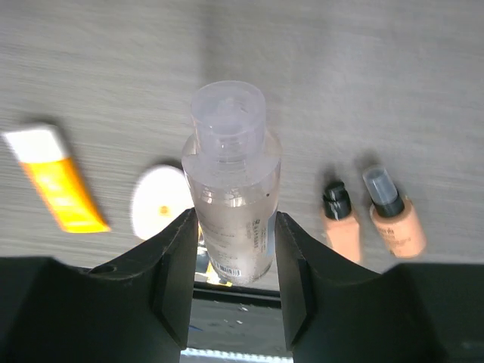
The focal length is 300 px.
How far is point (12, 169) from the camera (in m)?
0.268
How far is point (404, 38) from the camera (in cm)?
20.5
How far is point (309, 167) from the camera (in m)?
0.260
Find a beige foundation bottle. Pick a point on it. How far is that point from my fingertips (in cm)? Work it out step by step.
Where the fingertips would meet: pixel (237, 217), depth: about 14.9 cm
Beige foundation bottle: pixel (392, 212), depth: about 24.8 cm
Forward = object depth - fingertip depth = 24.8 - 14.9 = 9.9 cm
Right of the fingertips: about 12.8 cm
Down from the fingertips: about 0.8 cm
Total distance = sqrt(forward^2 + right^2 + down^2) = sqrt(9.9^2 + 12.8^2 + 0.8^2) = 16.2 cm
